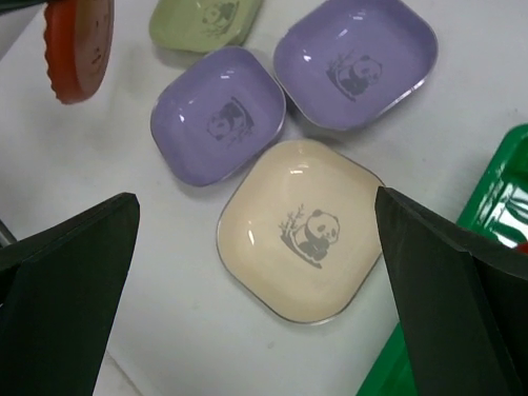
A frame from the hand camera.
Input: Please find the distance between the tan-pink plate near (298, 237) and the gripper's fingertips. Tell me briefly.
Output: My estimate: 253 millimeters.
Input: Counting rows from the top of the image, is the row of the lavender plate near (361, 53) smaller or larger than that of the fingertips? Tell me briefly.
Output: The row number is smaller for the lavender plate near (361, 53).
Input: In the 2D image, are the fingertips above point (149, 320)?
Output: Yes.
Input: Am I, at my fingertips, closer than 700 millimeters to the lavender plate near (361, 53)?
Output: yes
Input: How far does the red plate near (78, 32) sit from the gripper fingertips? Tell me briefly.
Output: 293 millimeters in a straight line.
